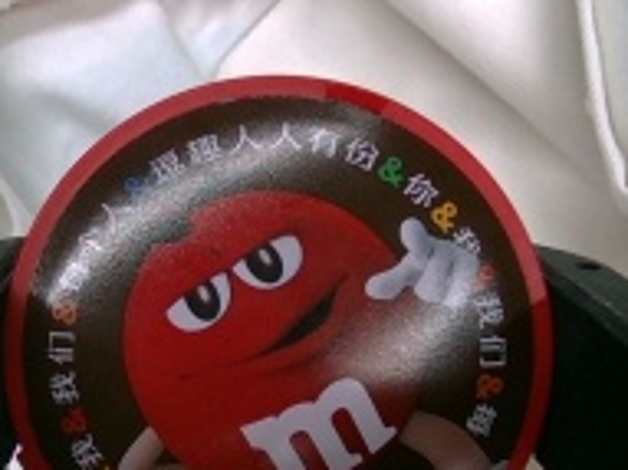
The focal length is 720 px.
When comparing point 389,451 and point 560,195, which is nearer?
point 389,451

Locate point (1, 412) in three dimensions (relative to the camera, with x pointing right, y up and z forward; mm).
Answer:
(-36, -21, 78)

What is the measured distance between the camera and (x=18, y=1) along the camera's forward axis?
0.209m

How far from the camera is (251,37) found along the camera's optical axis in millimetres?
225

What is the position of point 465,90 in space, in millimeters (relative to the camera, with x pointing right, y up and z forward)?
(43, 42, 219)

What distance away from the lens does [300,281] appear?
0.235 feet

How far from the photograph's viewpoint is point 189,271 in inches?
2.79

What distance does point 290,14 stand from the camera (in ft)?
0.736

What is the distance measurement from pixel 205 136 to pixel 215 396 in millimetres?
26

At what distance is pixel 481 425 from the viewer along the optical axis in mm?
75

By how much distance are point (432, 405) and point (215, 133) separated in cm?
3.5

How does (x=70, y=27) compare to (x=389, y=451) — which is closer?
(x=389, y=451)

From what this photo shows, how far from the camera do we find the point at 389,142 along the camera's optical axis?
0.074m

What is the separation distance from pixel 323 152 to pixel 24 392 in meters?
0.040

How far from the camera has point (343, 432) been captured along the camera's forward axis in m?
0.072

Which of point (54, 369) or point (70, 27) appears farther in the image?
point (70, 27)

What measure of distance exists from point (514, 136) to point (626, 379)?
0.490ft

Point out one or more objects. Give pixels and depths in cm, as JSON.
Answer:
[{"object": "round red candy tin", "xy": [281, 346], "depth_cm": 7.1}]
